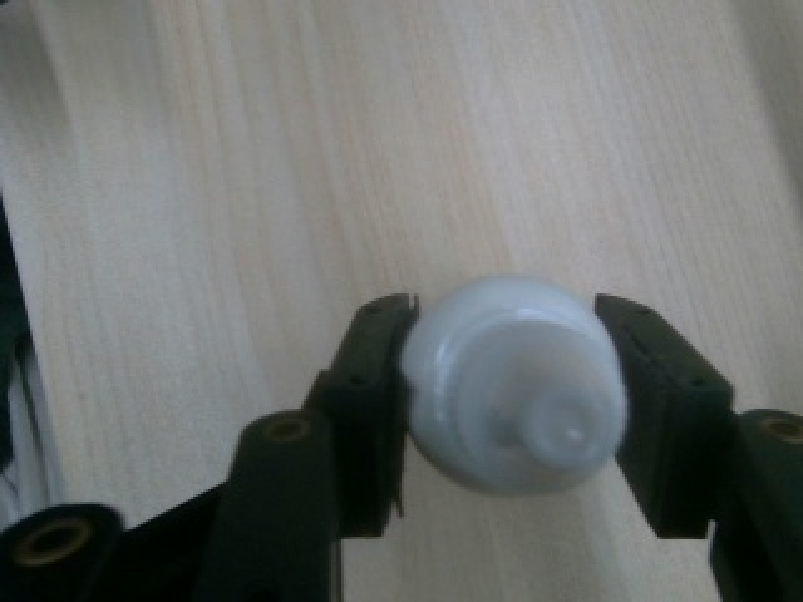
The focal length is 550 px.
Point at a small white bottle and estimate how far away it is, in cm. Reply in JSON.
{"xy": [508, 362], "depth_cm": 7.5}
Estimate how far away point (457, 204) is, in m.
0.12
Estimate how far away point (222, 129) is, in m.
0.13
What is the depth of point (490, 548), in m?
0.12
